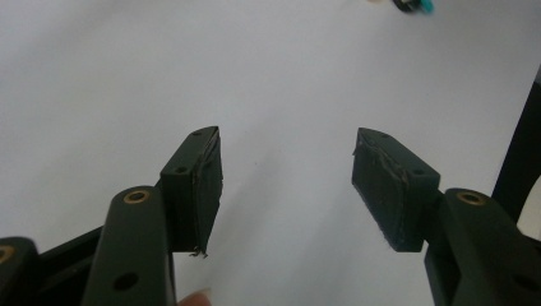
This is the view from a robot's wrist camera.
> Would the point at x=260, y=168 be more than 2.9 inches from the camera in this shot? Write 1 for yes and 0 for no.
1
> The point at x=429, y=151 — depth? In inches, please. Reply in plain English.
Close to 7.4 inches.
> which is deeper the point at x=433, y=219 or the point at x=512, y=29
Reply in plain English.
the point at x=512, y=29
> What's the camera depth reading for the point at x=130, y=221? In inches, please. Reply in plain English.
Its depth is about 2.6 inches.
> Tell me the distance between the camera and the point at x=199, y=180. In inches, please. Reply in plain English.
Roughly 3.2 inches.
> Give me the direct distance from the point at x=512, y=29 to the point at x=433, y=219. In inches, please. Reply in plain English.
My estimate is 10.7 inches.
> How far is the point at x=130, y=221 to the point at x=260, y=168? In inches, please. Reply in plain English.
Close to 3.9 inches.
